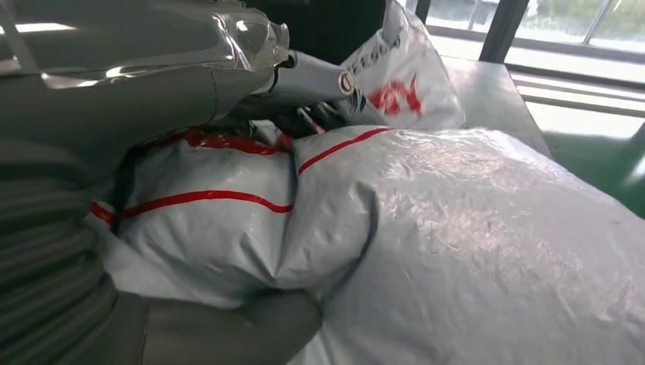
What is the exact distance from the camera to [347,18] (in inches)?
8.44

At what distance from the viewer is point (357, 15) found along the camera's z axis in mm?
211
